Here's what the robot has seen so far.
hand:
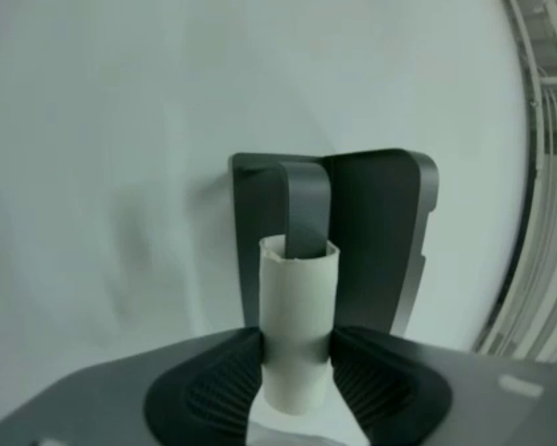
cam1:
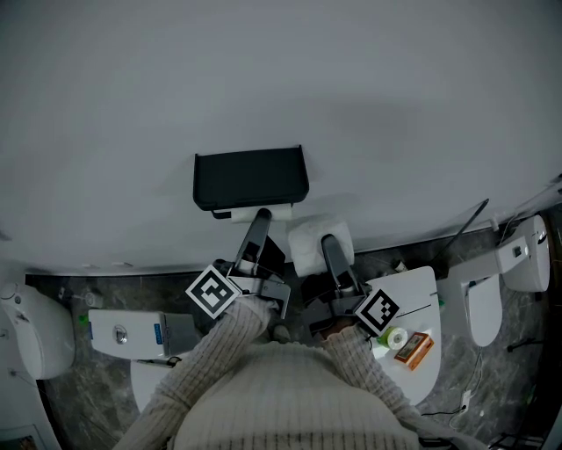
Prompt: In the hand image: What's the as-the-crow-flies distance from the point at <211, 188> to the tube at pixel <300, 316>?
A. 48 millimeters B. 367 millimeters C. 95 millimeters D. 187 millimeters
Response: C

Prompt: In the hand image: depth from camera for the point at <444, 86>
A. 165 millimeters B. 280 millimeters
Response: A

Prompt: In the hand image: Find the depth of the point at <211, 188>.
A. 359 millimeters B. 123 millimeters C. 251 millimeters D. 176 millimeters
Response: B

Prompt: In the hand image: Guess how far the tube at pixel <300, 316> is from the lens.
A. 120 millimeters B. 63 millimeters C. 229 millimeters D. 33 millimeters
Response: B

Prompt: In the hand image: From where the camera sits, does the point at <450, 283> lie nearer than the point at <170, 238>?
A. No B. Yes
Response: A

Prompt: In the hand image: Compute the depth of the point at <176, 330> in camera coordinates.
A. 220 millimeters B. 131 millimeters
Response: B

